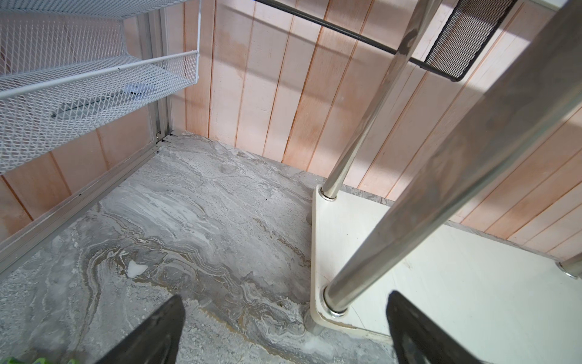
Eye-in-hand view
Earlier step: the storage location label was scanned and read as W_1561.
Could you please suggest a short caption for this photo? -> Metal-legged shelf on a marbled surface
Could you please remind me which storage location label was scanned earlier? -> W_1561
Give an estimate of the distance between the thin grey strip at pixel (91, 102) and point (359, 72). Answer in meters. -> 0.395
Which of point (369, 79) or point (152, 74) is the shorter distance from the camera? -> point (152, 74)
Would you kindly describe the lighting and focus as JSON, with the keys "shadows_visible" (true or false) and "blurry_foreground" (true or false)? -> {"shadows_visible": true, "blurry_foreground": true}
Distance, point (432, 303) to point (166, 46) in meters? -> 0.561
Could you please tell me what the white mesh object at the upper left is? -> A wire mesh basket or rack
